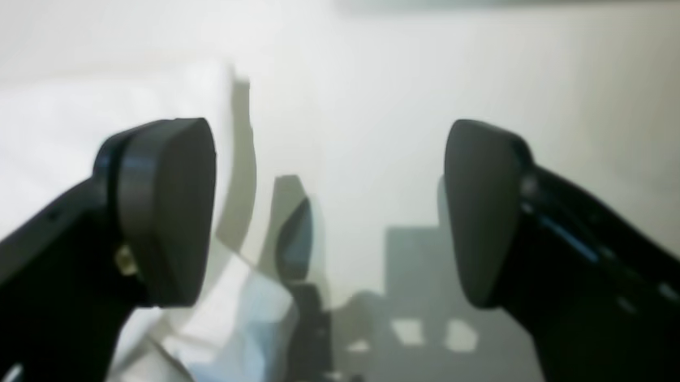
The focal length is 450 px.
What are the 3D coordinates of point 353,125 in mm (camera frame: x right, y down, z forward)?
(6, -29, 194)

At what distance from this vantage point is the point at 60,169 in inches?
7.50

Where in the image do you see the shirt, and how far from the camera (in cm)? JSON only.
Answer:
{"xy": [36, 126], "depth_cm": 19.2}

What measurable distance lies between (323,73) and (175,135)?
0.119 metres

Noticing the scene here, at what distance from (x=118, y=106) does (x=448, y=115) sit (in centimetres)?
13.8

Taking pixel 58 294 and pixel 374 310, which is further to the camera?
pixel 374 310

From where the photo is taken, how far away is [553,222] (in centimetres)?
6.7

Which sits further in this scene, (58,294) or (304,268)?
(304,268)

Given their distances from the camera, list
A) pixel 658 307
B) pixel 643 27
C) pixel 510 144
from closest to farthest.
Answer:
pixel 658 307 → pixel 510 144 → pixel 643 27

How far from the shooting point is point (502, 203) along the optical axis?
7.7 cm

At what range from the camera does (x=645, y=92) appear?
18.8 centimetres

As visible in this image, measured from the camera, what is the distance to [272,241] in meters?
0.199

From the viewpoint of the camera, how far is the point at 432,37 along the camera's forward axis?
0.619 feet

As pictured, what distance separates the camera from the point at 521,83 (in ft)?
0.619

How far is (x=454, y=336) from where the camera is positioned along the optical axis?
201 millimetres

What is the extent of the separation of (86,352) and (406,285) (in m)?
0.145

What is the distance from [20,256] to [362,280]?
150 mm

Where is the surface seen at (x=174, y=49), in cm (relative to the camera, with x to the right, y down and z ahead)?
(-7.2, -6.2, 19.5)
